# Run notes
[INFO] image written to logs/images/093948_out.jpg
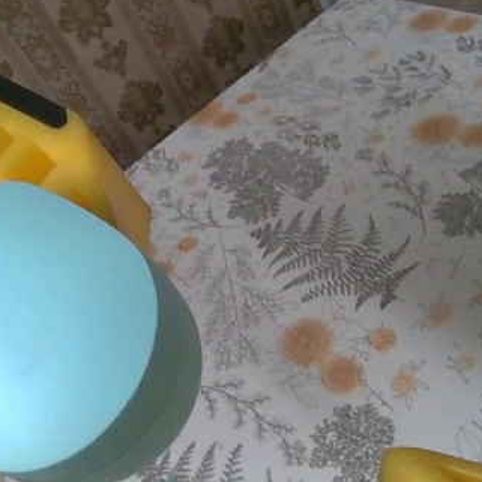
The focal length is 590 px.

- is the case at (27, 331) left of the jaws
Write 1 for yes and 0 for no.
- 1
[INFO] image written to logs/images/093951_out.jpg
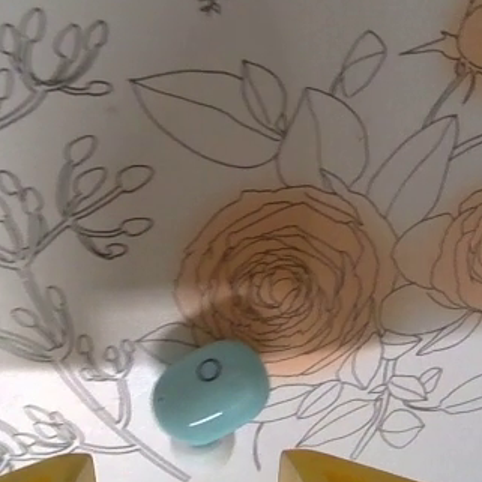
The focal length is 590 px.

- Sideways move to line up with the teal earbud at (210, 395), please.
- 4 millimetres to the right
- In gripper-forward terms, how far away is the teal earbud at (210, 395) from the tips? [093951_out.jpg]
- about 14 millimetres
